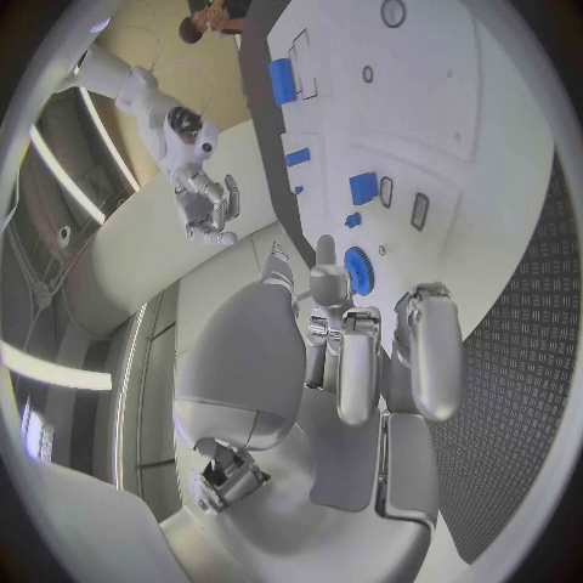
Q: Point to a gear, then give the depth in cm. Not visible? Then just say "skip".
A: (360, 269), 20.3 cm
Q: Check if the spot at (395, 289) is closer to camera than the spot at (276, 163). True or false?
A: True
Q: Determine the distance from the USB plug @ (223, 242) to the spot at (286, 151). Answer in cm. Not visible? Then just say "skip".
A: skip
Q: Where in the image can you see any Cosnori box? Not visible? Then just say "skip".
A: skip
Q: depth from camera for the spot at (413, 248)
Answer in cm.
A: Approx. 12.0 cm
